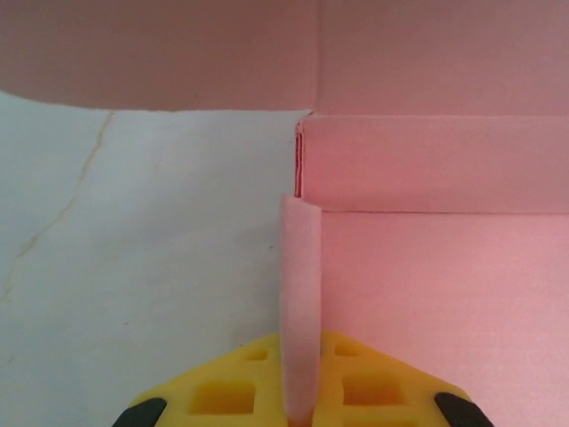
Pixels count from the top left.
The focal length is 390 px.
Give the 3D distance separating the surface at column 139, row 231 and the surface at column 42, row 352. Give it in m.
roughly 0.042 m
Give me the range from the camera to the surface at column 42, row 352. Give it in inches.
Depth: 4.3 in.
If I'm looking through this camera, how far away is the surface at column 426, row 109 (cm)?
It's 11.5 cm away.
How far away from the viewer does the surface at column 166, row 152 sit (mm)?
Roughly 117 mm from the viewpoint.
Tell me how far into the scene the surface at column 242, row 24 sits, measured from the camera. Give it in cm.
12.3 cm, roughly.
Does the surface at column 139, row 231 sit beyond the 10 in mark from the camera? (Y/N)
N.
